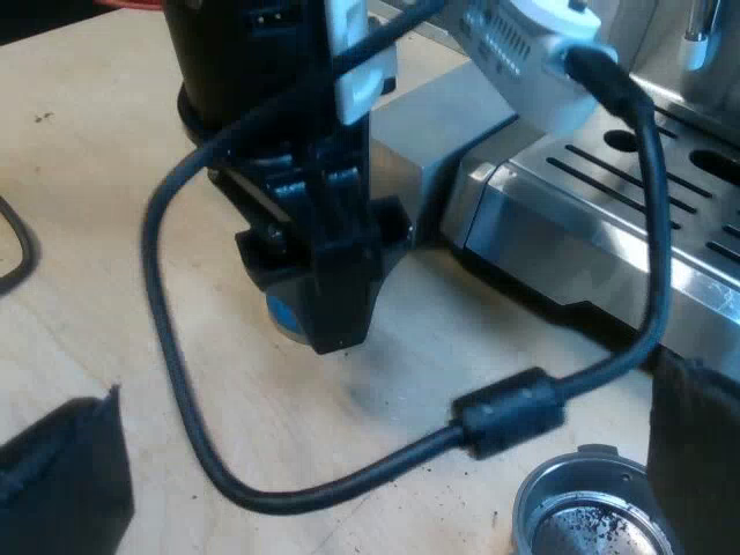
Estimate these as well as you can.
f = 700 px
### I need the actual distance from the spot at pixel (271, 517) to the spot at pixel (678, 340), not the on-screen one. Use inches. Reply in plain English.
Roughly 6.9 in in a straight line.

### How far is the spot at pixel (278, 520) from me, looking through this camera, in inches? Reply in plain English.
About 10.0 in from the camera.

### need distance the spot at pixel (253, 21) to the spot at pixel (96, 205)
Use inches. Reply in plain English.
Best guess: 8.5 in.

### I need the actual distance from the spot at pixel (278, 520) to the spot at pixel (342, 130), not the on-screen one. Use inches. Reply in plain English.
About 5.5 in, straight-line.

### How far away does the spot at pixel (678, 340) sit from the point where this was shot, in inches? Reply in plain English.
Approximately 11.3 in.

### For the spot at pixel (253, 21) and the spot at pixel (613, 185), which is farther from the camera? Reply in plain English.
The spot at pixel (613, 185) sits farther back.

